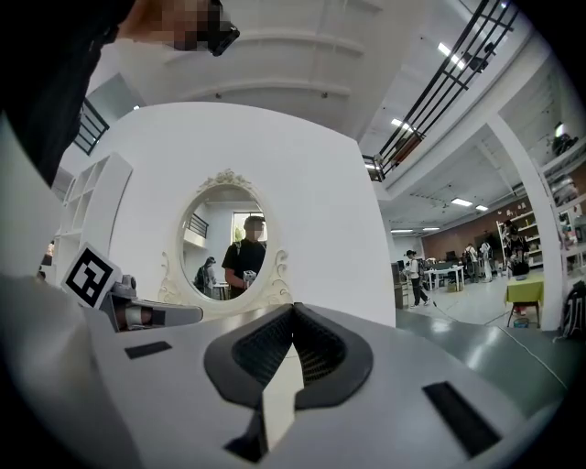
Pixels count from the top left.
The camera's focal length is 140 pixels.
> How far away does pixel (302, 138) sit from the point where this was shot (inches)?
33.6
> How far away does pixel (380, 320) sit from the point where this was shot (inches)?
23.2
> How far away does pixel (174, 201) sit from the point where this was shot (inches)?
23.7
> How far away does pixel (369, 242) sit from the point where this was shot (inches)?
27.6
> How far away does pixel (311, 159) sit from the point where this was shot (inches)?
31.6
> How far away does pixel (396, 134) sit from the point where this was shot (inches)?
93.0
